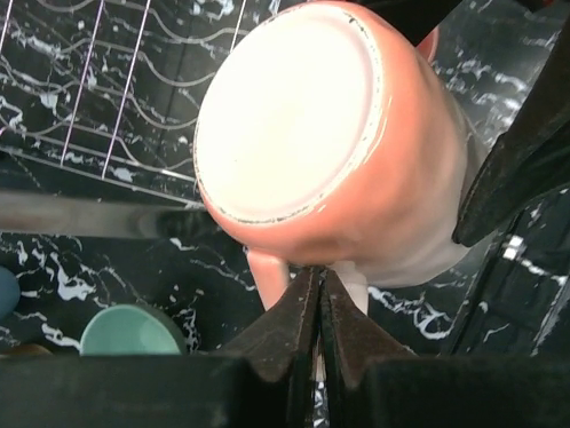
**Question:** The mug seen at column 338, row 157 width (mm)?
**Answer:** ~83 mm.

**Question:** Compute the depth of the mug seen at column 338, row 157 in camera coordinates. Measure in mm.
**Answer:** ~119 mm.

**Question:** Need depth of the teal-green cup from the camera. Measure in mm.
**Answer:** ~417 mm.

